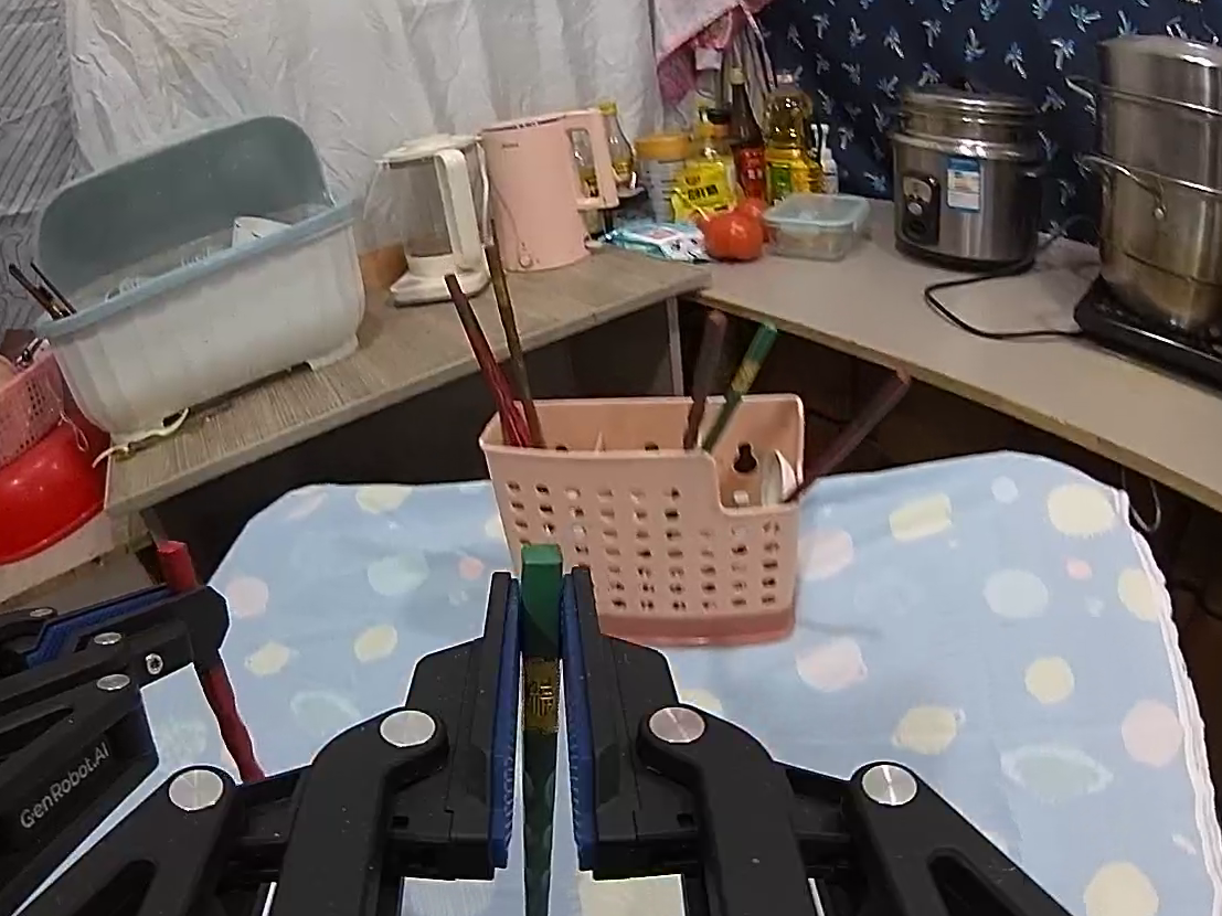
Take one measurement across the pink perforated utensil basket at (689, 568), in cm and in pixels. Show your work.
Physical span ≈ 17.9 cm
Edge pixels: (502, 525), (798, 519)
Span in the image = √((798 - 502)² + (525 - 519)²) = 296 px
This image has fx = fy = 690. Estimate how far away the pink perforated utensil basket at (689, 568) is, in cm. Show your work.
Distance = focal length · physical span / span in the image = 690 · 17.9 / 296 = 41.7 cm
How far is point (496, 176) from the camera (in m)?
0.966
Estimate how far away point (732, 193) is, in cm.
108.6
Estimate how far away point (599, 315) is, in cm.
84.0
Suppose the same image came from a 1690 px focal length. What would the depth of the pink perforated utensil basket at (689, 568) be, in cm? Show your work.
Distance = focal length · physical span / span in the image = 1690 · 17.9 / 296 = 102.2 cm
